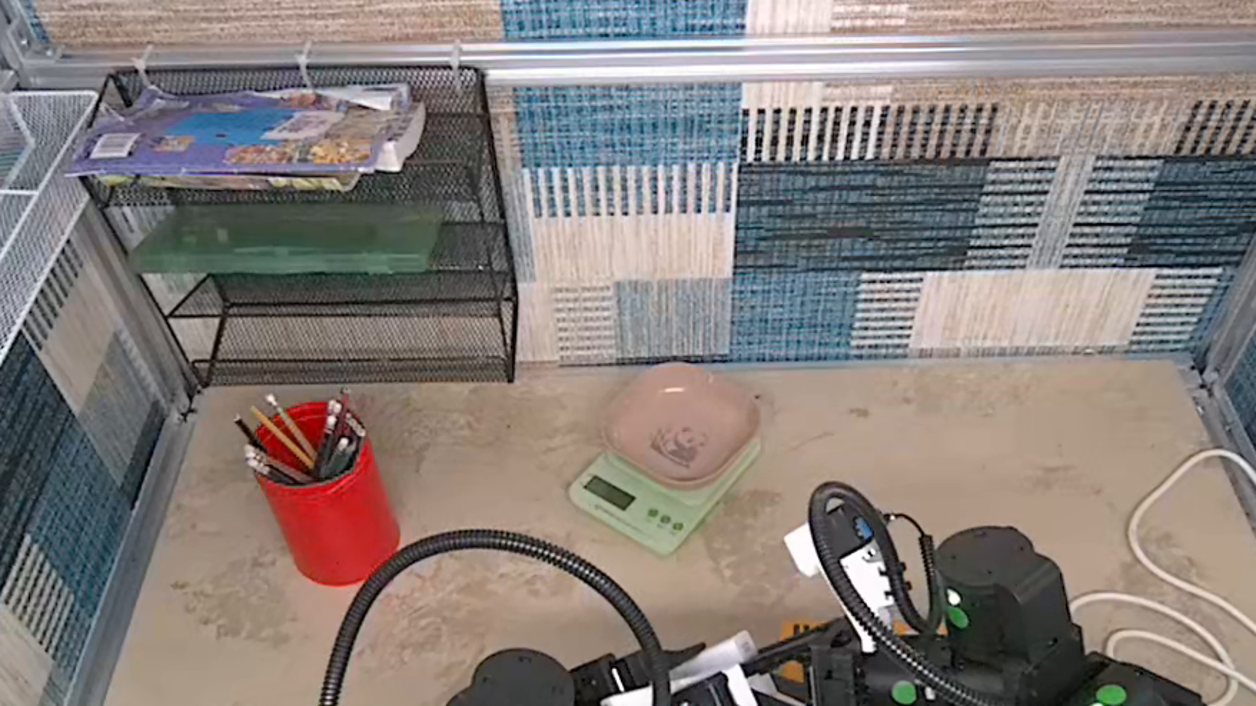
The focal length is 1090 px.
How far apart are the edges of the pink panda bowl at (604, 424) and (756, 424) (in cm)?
15.7
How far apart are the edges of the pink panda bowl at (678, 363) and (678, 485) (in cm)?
13.5
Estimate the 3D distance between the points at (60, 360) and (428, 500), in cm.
37.1
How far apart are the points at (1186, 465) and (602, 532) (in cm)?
61.3
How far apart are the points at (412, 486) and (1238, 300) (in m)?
0.93
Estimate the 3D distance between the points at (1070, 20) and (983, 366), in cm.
39.3
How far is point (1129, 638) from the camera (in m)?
1.00
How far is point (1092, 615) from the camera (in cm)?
102.1
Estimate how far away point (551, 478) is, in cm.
114.4
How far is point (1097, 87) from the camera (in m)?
1.01
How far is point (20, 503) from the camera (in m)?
0.97
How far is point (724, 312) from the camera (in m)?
1.22
